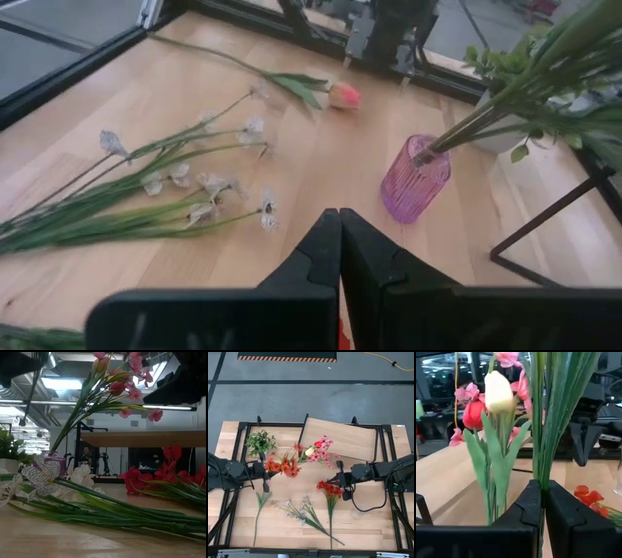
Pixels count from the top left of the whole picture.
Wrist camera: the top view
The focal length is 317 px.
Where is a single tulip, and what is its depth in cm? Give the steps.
Pixel: (342, 94)
Endpoints: (328, 95), (359, 95)
Apparent span = 359 - 328 = 31 px
Actual span ≈ 4.3 cm
Depth = focal length · actual span / apparent span = 317 · 4.3 / 31 = 44.0 cm
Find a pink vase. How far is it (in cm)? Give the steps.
Pixel: (414, 180)
Endpoints: (393, 163), (437, 193)
Apparent span = √((437 - 393)² + (193 - 163)²) = 53 px
Actual span ≈ 4.9 cm
Depth = focal length · actual span / apparent span = 317 · 4.9 / 53 = 29.3 cm
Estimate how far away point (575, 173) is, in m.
0.483
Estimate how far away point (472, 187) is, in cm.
39.8
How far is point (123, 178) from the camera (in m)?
0.283
